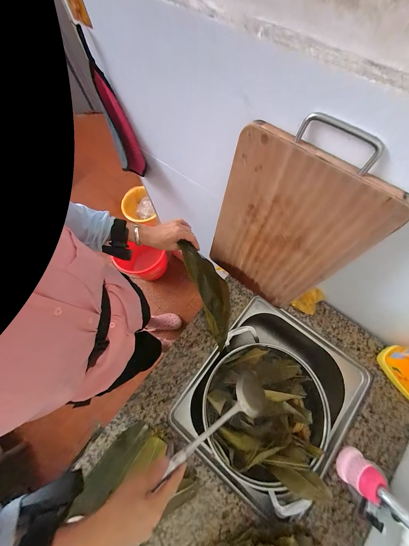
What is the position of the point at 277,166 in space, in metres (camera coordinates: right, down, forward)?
(0.112, -0.164, 0.300)

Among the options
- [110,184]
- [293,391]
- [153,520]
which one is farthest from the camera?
[110,184]

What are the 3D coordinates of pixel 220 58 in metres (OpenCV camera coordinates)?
(0.024, -0.325, 0.295)

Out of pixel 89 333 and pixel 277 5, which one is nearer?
pixel 277 5

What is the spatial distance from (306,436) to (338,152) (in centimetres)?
62.8

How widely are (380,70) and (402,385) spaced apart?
60.5cm

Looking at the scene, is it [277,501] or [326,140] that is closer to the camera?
[326,140]

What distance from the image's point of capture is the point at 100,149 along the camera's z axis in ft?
5.008

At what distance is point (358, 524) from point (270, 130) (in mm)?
796

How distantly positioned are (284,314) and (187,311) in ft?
2.967

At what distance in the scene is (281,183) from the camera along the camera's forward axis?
1.047 ft

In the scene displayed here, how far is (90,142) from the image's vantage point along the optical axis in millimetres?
1500

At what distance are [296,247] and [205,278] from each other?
0.739ft

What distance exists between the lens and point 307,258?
38.6cm

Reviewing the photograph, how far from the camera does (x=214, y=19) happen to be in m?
0.241

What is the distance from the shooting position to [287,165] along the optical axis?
0.288 m

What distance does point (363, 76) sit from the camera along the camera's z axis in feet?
0.636

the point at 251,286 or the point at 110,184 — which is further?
the point at 110,184

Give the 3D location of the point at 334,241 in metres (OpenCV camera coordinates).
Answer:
(0.217, -0.053, 0.328)

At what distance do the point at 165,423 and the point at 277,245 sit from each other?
51.1cm

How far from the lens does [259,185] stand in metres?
0.347

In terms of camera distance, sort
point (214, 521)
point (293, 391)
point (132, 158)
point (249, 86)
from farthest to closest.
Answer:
point (132, 158) > point (293, 391) > point (214, 521) > point (249, 86)

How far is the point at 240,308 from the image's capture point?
571 mm
